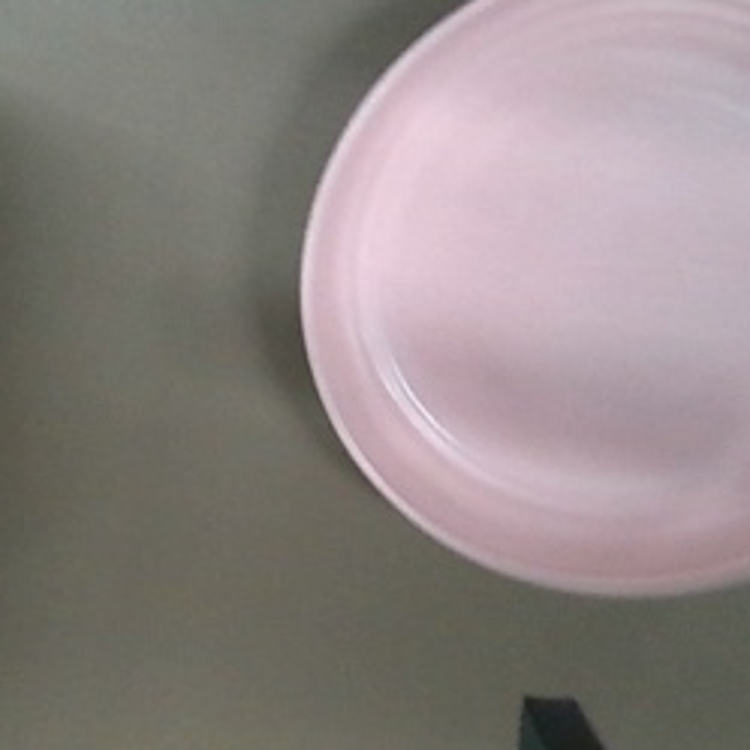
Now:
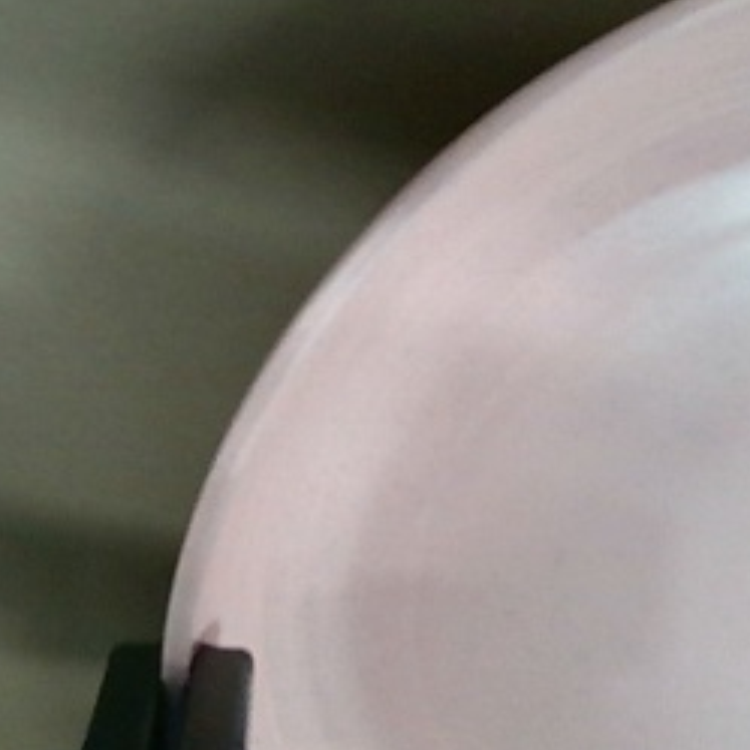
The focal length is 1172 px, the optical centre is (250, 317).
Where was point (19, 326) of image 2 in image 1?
[212, 188]
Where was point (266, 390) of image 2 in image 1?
[321, 195]
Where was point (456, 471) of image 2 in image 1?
[420, 237]
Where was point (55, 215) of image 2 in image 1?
[224, 133]
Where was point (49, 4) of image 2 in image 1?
[215, 40]
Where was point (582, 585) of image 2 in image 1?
[493, 293]
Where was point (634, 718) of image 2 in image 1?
[532, 366]
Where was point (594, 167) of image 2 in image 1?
[457, 82]
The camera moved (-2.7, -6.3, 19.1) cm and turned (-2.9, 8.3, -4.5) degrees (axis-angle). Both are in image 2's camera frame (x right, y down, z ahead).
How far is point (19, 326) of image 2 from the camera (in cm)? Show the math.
In image 1: (212, 188)
Lens distortion: small
With the camera's turn undone = (212, 188) rotated by (2.9, -8.3, 4.5) degrees = (52, 116)
Parallax in y = 116 - 326 = -210 px
Pixels from centre = 116 - 317 = -201 px
Depth = (focal length * move down - pixels from centre * move ahead) / parallax = (1172 * (-6.3) - (-201) * 19.1) / (-210) = (-7383.6 - (-3839.1)) / (-210) = -3544.5 / (-210) = 16.9 cm
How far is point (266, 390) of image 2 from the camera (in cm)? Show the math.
In image 1: (321, 195)
Lens distortion: small
With the camera's turn undone = (321, 195) rotated by (2.9, -8.3, 4.5) degrees = (163, 134)
Parallax in y = 134 - 390 = -256 px
Pixels from centre = 134 - 317 = -183 px
Depth = (focal length * move down - pixels from centre * move ahead) / parallax = (1172 * (-6.3) - (-183) * 19.1) / (-256) = (-7383.6 - (-3495.3)) / (-256) = -3888.3 / (-256) = 15.2 cm
